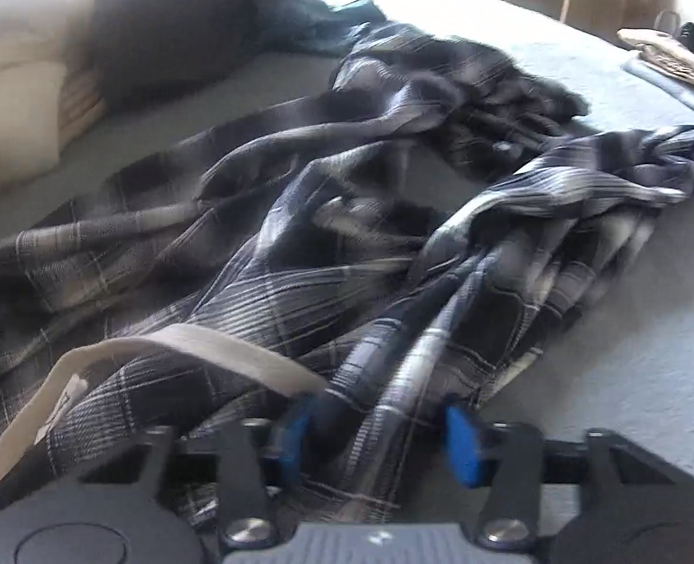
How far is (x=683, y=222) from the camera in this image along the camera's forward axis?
236 millimetres

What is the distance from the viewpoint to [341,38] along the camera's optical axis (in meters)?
0.450

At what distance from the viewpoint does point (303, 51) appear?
0.416m

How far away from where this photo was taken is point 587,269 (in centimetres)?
17.5

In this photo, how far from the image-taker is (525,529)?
58mm

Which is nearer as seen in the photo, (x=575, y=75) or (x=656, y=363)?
(x=656, y=363)

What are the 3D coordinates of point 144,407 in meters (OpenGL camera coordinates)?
(-0.068, -0.041, -0.131)

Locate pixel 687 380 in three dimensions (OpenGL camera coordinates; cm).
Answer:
(15.4, -4.4, -15.2)

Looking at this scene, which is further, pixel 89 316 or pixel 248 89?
pixel 248 89

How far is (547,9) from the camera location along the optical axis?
1.216 m

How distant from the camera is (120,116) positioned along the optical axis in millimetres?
318

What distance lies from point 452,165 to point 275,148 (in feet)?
0.353

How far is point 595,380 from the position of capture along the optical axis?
0.511 feet

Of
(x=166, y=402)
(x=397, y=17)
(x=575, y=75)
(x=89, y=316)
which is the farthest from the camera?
(x=397, y=17)

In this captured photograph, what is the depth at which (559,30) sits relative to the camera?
691 millimetres

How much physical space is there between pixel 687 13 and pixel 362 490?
186.6cm

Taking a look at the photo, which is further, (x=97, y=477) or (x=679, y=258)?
(x=679, y=258)

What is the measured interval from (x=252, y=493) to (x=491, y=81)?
1.028ft

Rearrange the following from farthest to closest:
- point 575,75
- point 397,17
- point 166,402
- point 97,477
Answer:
point 397,17 → point 575,75 → point 166,402 → point 97,477

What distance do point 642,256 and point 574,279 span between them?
7.9 centimetres

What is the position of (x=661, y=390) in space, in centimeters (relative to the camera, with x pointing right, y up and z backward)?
(13.5, -4.6, -15.0)

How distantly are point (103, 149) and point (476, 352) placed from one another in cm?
29.2

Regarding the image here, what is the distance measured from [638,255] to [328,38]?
40.7cm
